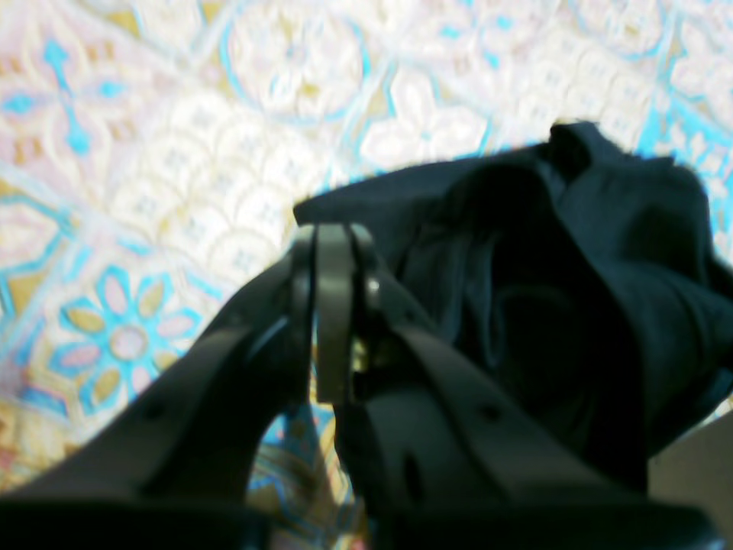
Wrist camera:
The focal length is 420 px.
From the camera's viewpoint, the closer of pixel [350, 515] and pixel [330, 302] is pixel [330, 302].
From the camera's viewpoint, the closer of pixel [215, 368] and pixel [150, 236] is pixel [215, 368].
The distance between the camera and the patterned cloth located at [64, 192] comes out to 19 cm.
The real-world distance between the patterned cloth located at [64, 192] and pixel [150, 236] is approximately 5 cm.
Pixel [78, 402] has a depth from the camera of 18 cm.
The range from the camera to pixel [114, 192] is 20 cm.
